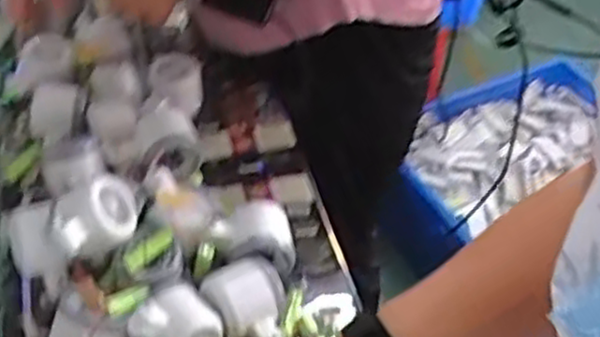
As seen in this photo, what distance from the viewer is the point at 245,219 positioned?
0.640 metres

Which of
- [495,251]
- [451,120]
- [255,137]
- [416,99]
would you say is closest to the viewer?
[495,251]

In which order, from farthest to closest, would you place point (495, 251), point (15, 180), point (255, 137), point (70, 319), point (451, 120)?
point (451, 120) > point (255, 137) > point (15, 180) > point (70, 319) > point (495, 251)

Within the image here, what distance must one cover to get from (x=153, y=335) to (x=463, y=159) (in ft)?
3.504

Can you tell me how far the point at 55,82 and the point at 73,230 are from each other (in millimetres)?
242

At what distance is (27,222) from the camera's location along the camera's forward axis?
2.032 feet

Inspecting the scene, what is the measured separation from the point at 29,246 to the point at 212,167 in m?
0.209

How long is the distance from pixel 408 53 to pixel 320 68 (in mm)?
110

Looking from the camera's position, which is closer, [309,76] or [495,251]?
[495,251]

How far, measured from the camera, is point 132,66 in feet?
2.512

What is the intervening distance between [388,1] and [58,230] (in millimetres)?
404

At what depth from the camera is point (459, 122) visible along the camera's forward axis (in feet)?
5.256

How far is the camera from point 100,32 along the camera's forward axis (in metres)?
0.801

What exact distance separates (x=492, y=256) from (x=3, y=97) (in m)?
0.555

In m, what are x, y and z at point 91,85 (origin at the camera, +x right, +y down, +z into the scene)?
(-0.215, -0.086, 0.740)

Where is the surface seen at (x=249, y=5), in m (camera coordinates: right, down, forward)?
(-0.050, -0.155, 0.715)

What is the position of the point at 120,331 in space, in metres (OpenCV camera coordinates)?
(-0.139, 0.126, 0.546)

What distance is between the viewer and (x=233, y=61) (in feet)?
2.693

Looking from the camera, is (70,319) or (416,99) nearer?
(70,319)

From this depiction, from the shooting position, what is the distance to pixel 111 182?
1.980 feet

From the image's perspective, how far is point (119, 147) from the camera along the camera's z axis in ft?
2.215

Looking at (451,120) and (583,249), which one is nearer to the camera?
(583,249)

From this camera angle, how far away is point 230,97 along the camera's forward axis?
83.1 centimetres
